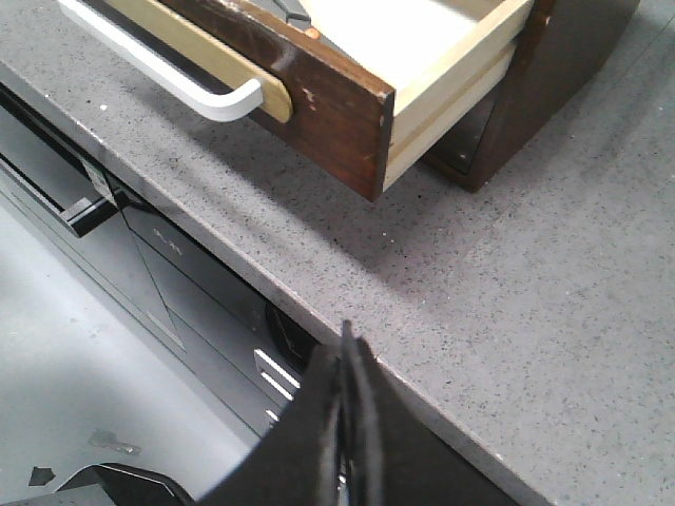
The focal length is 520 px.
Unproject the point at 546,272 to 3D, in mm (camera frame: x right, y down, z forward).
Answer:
(163, 24, 401)

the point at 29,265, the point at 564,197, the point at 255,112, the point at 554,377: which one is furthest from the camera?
the point at 29,265

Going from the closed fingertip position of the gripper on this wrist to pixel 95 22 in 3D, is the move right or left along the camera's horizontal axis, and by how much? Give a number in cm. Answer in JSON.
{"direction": "left", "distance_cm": 14.4}

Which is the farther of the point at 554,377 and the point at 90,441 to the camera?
the point at 90,441

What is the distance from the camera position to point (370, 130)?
26.0 cm

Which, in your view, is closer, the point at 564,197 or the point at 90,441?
the point at 564,197

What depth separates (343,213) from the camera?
424mm

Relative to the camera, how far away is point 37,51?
521mm

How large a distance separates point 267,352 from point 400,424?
1.724 feet

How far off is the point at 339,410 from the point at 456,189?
377 mm

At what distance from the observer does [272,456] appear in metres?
0.072

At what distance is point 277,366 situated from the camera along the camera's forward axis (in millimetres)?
599

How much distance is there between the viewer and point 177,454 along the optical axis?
1.145m

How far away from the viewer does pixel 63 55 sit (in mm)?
518

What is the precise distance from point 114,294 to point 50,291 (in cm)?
22.9

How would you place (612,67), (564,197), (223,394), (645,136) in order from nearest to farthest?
(564,197)
(645,136)
(612,67)
(223,394)

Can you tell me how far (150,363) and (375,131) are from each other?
1156mm

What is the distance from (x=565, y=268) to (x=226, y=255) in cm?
26.9

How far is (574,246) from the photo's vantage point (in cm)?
41.7

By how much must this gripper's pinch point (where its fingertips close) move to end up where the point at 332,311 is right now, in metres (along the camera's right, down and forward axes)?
(-0.004, 0.019, 0.258)

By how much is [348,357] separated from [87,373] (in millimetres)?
1312

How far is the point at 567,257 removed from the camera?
0.410m

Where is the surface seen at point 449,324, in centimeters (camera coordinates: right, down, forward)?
(8.3, 6.0, 37.2)

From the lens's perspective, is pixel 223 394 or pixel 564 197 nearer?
pixel 564 197

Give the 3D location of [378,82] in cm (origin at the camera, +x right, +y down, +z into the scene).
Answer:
(2.1, -7.4, 24.4)

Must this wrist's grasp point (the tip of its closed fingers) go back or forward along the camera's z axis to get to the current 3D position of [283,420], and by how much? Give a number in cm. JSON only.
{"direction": "back", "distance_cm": 3.5}

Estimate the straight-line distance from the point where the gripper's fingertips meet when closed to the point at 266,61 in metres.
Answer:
0.215
